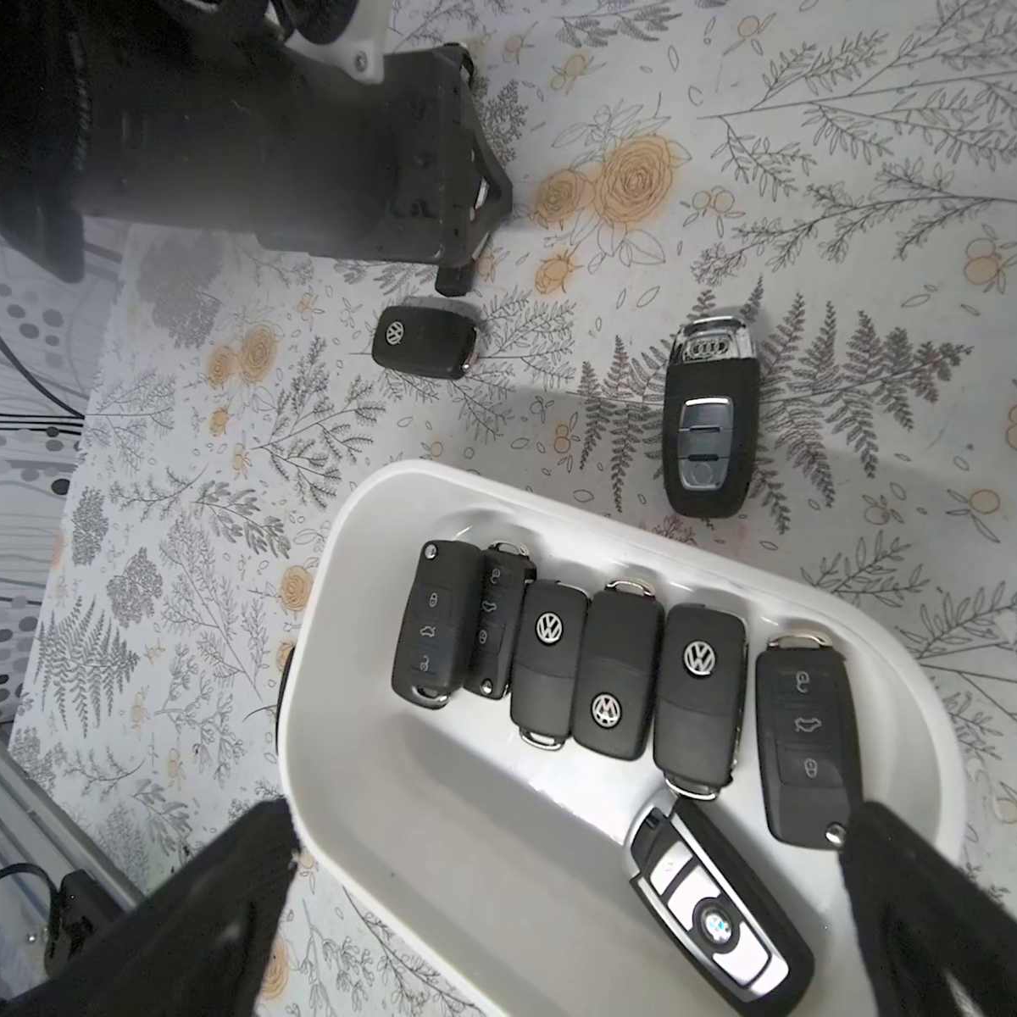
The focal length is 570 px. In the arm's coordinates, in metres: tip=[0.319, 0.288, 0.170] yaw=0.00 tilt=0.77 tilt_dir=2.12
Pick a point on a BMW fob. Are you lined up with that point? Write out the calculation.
BMW fob: at (718, 916)
Going straight down, the gripper lands at: (734, 715)
Error right in the picture ~ -0.009 m
Error up in the picture ~ -0.067 m
Picture right, in the arm's axes = (cos(yaw), sin(yaw)) = (cos(0.00), sin(0.00)) = (1.000, 0.000)
Picture up, in the arm's axes = (-sin(yaw), cos(yaw)) = (0.000, 1.000)
Move = error right * picture right + error up * picture up = -0.009 * (1.000, 0.000) + (-0.067) * (0.000, 1.000) = (-0.009, -0.067) m
Goal = tip + move = (0.319, 0.288) + (-0.009, -0.067) = (0.310, 0.221) m
Length of the move = sqrt((-0.009)**2 + (-0.067)**2) = 0.068 m
Lined up (within 0.02 m)? 0.068 >= 0.02, so no
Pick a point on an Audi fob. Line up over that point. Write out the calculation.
Audi fob: at (711, 414)
Going straight down, the gripper lands at: (734, 715)
Error right in the picture ~ -0.004 m
Error up in the picture ~ 0.110 m
Picture right, in the arm's axes = (cos(yaw), sin(yaw)) = (cos(0.00), sin(0.00)) = (1.000, 0.000)
Picture up, in the arm's axes = (-sin(yaw), cos(yaw)) = (0.000, 1.000)
Move = error right * picture right + error up * picture up = -0.004 * (1.000, 0.000) + 0.110 * (0.000, 1.000) = (-0.004, 0.110) m
Goal = tip + move = (0.319, 0.288) + (-0.004, 0.110) = (0.315, 0.398) m
Length of the move = sqrt((-0.004)**2 + 0.110**2) = 0.110 m
Lined up to begin with (within 0.02 m)? 0.110 >= 0.02, so no
